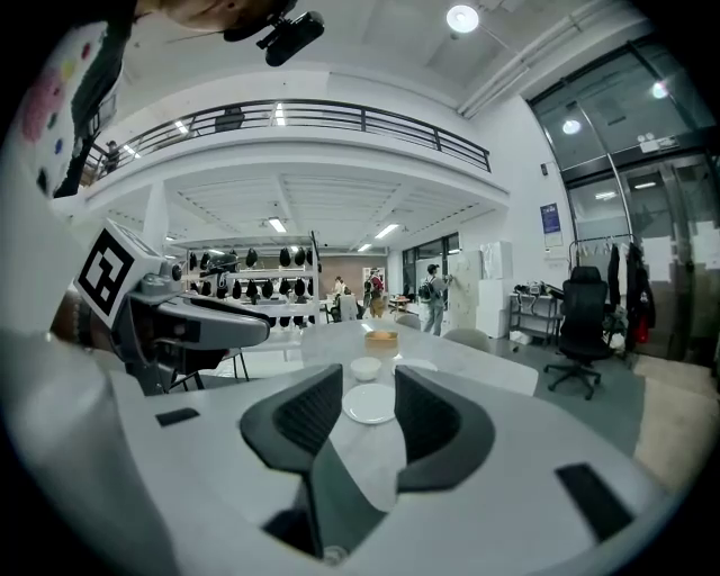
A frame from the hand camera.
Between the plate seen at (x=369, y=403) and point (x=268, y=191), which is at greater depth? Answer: Point (x=268, y=191)
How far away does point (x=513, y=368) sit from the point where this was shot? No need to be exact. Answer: 0.4 m
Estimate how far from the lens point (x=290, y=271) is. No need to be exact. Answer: 1.6 m
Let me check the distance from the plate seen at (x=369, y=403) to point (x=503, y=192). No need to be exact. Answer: 3.7 m
